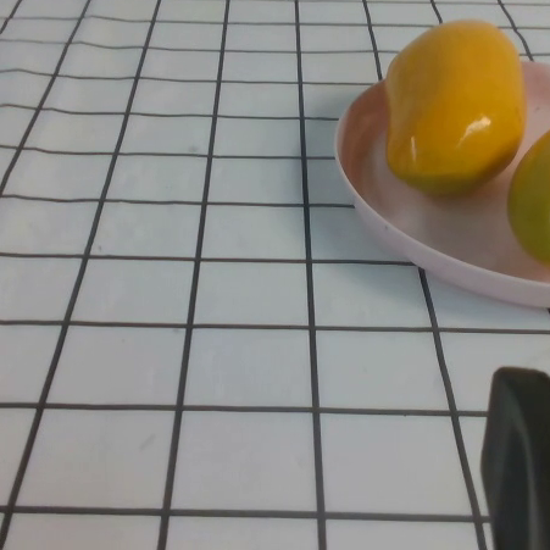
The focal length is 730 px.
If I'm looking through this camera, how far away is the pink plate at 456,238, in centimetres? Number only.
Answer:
31.7
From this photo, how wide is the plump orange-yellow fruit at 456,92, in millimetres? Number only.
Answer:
57
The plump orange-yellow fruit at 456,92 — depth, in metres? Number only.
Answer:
0.307
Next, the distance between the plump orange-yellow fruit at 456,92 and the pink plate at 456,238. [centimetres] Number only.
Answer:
6.1
